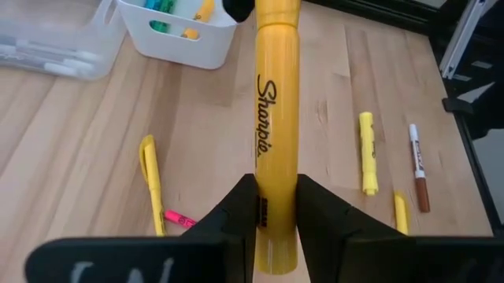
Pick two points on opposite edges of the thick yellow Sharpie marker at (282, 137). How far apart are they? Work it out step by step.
Physical size ≈ 1.6 cm
Edge pixels: (255, 137), (298, 137)
Size in pixels = 298 - 255 = 43 px
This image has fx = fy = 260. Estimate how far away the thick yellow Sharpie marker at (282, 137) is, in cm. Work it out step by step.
Depth = focal length × physical size / size in pixels = 260 × 1.6 / 43 = 9.7 cm
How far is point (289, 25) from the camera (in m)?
0.089
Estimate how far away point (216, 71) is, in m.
0.355
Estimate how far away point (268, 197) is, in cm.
9.5
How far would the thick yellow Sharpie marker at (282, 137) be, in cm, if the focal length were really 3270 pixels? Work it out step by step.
Depth = focal length × physical size / size in pixels = 3270 × 1.6 / 43 = 121.7 cm
